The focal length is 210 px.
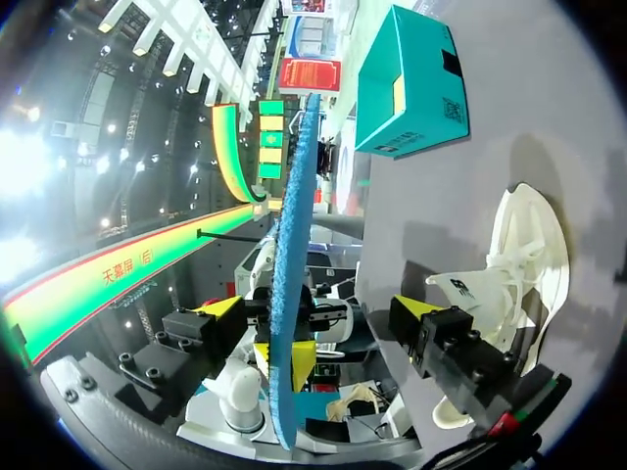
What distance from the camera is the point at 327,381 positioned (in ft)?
11.91

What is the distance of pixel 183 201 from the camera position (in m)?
5.87

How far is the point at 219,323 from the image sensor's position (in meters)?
0.08

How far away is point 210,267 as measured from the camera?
7234mm

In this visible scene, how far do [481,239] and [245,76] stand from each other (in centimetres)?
913.4

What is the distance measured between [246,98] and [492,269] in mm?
8953

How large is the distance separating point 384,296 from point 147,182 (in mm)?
6141

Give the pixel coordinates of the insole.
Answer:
(295,225)

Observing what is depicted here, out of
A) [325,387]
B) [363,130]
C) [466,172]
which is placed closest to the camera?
[466,172]

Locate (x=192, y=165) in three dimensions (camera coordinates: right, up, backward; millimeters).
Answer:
(-4262, 2013, -5949)

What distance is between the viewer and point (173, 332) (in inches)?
2.42

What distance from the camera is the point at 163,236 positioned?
16.256ft

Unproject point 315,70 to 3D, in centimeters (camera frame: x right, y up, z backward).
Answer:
(-6.8, 549.0, -586.6)

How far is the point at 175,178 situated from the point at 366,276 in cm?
665.8

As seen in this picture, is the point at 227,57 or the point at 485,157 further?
the point at 227,57

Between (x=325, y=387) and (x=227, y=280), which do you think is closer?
(x=325, y=387)

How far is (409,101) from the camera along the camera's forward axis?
25.7 centimetres

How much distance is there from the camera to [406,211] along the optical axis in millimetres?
545
